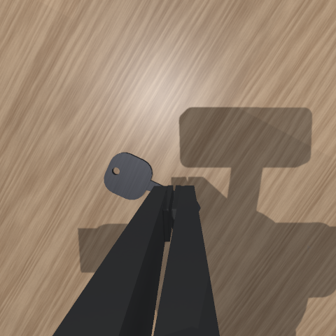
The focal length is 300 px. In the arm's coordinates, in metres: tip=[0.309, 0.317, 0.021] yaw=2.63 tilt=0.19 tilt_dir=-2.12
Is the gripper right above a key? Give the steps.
Key: pixel (129, 176)
Where the gripper would land: (179, 182)
Gap right in the picture ~ -0.025 m
Gap up in the picture ~ 0.004 m
Picture right, in the arm's axes = (cos(yaw), sin(yaw)) = (cos(2.63), sin(2.63)) = (-0.872, 0.490)
Picture up, in the arm's axes = (-sin(yaw), cos(yaw)) = (-0.490, -0.872)
Move = gap right * picture right + gap up * picture up = -0.025 * (-0.872, 0.490) + 0.004 * (-0.490, -0.872) = (0.020, -0.016) m
Target = tip + move = (0.309, 0.317) + (0.020, -0.016) = (0.329, 0.301) m
Distance to move = sqrt(0.020**2 + (-0.016)**2) = 0.026 m
Lined up (within 0.02 m)? 0.026 >= 0.02, so no
